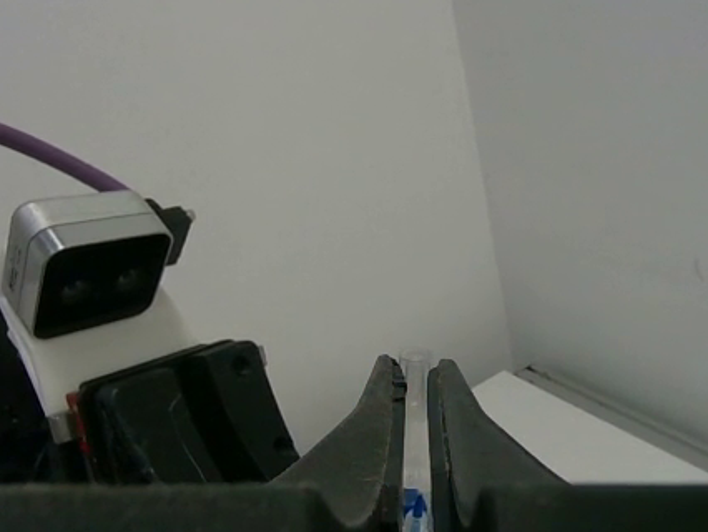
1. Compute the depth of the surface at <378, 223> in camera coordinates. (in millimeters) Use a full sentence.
The range from the camera to the surface at <378, 223> is 924 mm.
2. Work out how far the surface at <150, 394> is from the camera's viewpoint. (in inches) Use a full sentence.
In camera coordinates, the surface at <150, 394> has a depth of 8.3 in.
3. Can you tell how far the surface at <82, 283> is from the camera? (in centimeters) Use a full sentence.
The camera sees the surface at <82, 283> at a depth of 21.0 cm.
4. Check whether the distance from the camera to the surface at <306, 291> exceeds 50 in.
Nope
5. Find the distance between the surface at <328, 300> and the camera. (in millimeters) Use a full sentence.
The camera is separated from the surface at <328, 300> by 913 mm.
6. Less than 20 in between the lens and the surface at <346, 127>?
Nope
